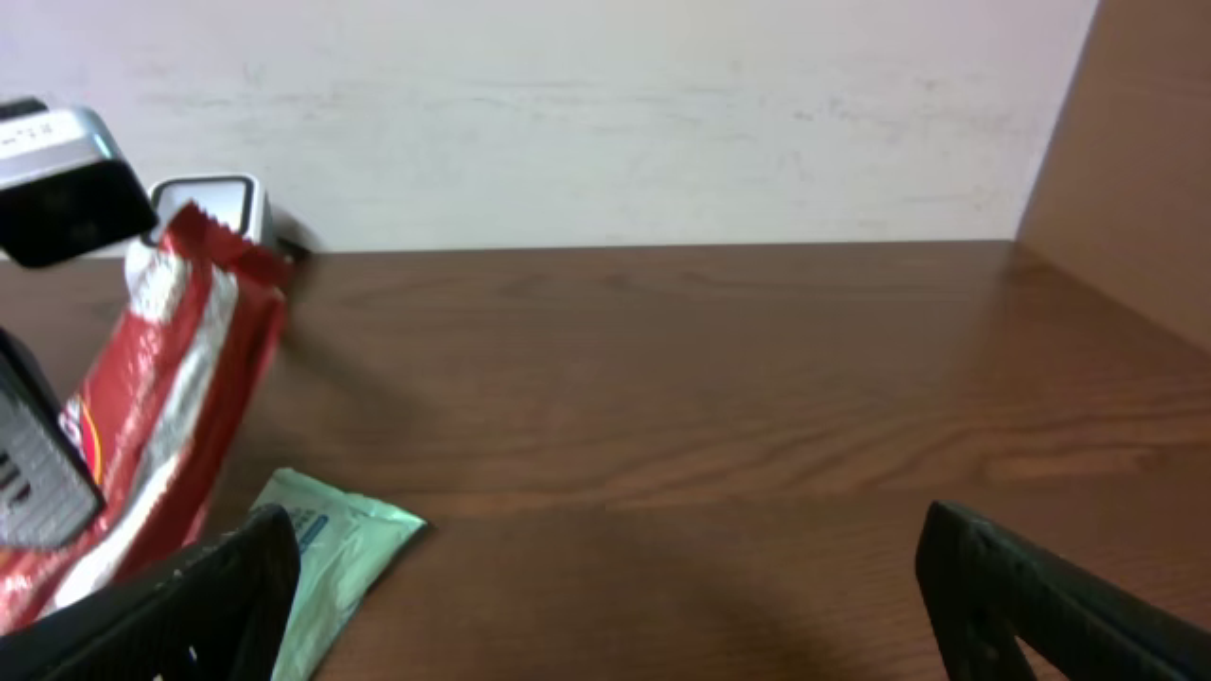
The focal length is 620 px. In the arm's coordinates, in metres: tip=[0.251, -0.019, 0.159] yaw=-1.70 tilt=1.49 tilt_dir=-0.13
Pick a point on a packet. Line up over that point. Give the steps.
Packet: at (351, 528)
Spot straight below the gripper: below the image
Error right in the image: about -0.115 m
Error up in the image: about 0.137 m
Image right, in the arm's axes = (cos(yaw), sin(yaw)) = (cos(-1.70), sin(-1.70)) = (-0.129, -0.992)
Image up, in the arm's axes = (-sin(yaw), cos(yaw)) = (0.992, -0.129)
Move = error right * image right + error up * image up = -0.115 * (-0.129, -0.992) + 0.137 * (0.992, -0.129) = (0.151, 0.096) m
Goal = tip + move = (0.251, -0.019) + (0.151, 0.096) = (0.402, 0.077) m
Length of the move = sqrt(0.151^2 + 0.096^2) = 0.179 m
Lined up to begin with (within 0.02 m)? 0.179 >= 0.02, so no
